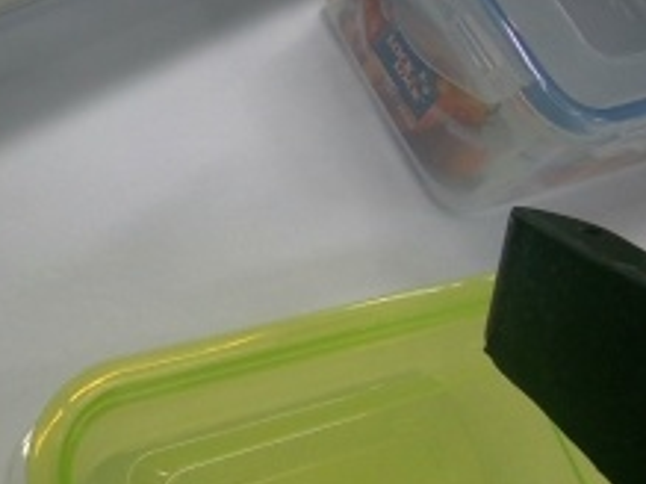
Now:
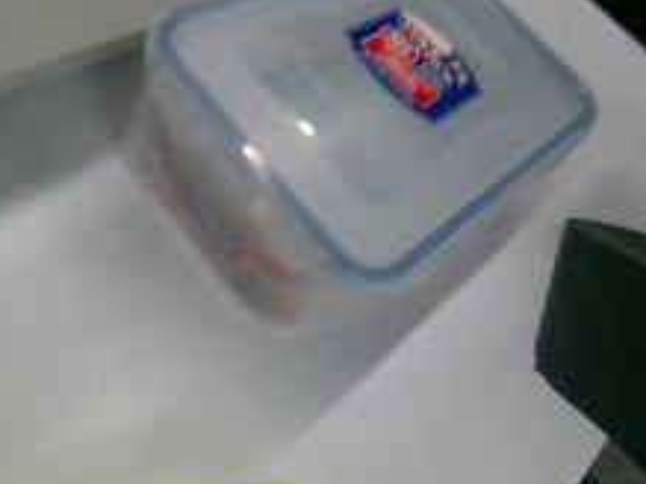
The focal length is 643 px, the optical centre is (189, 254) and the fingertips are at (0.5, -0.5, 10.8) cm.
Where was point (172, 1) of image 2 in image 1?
out of view
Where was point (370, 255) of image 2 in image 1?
[585, 94]
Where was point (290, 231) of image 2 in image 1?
[493, 53]
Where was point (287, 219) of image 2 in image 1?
[491, 39]
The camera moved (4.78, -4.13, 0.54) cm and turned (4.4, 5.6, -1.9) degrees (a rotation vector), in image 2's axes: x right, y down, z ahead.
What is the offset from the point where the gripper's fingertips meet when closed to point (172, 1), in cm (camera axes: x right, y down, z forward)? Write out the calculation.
Match in image 1: out of view, so can't triangulate
Depth ≈ 31.1 cm
Right of the camera = (x - centre x) × depth / focal length = (172 - 189) × 31.1 / 643 = -0.8 cm
Down from the camera = (y - centre y) × depth / focal length = (1 - 254) × 31.1 / 643 = -12.2 cm
From the fingertips = (right, down, depth) - fingertips = (-0.8, -12.2, 31.1) - (0.5, -0.5, 10.8) = (-1.3, -11.7, 20.3) cm
Would closing now pinch that exact spot? no
